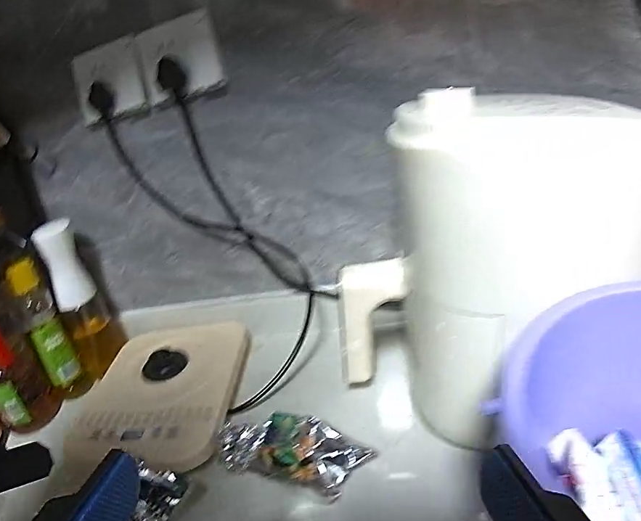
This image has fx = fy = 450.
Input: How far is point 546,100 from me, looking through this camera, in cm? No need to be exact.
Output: Somewhere near 33 cm.
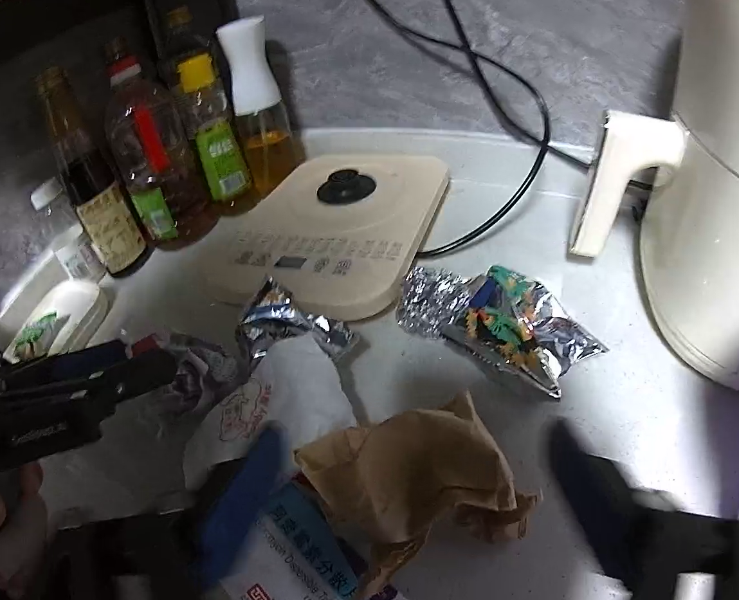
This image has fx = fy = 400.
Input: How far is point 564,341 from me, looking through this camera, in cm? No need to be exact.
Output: Somewhere near 20 cm.
